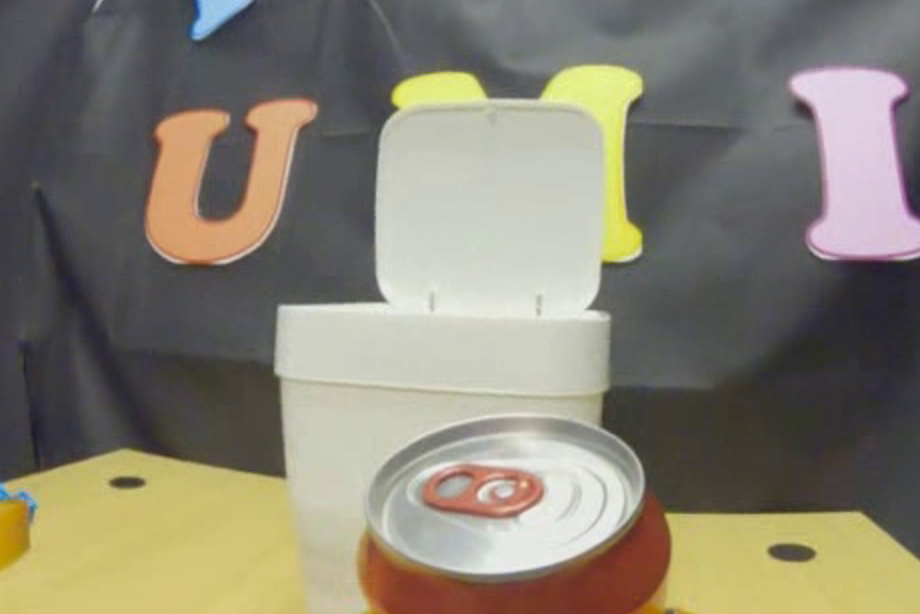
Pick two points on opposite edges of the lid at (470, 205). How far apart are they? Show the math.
Real span ≈ 18.7 cm
Edge pixels: (377, 203), (603, 210)
Span in pixels = sqrt((603 - 377)^2 + (210 - 203)^2) = 226 px
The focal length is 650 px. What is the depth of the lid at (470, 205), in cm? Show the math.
Distance = focal length * real span / span in pixels = 650 * 18.7 / 226 = 53.8 cm
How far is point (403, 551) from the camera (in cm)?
10.4
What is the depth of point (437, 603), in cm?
10.0
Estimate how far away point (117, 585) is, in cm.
45.2
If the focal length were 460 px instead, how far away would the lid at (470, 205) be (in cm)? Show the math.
Distance = focal length * real span / span in pixels = 460 * 18.7 / 226 = 38.1 cm
